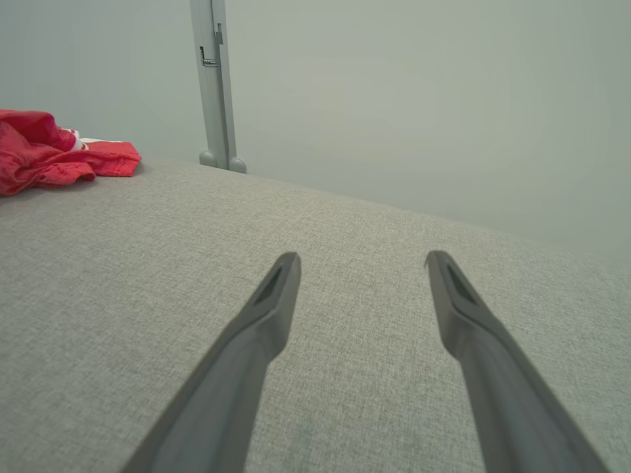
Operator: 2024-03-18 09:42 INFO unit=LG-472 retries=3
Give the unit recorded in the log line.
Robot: The unit recorded is LG-472.
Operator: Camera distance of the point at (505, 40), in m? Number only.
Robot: 0.438
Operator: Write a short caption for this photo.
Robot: Gripper over a bare grey surface
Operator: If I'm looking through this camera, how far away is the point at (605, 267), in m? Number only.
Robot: 0.273
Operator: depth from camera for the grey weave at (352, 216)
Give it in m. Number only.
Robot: 0.303
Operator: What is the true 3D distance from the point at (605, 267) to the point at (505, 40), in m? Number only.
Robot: 0.358
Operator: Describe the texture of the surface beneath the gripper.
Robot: Fine, speckled, fabric-like weave
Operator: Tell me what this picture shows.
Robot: Two dark gripper fingers reach over a grey textured surface, with crumpled red fabric at the left and a pale wall or panel with a metal upright behind.
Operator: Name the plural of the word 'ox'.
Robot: Oxen
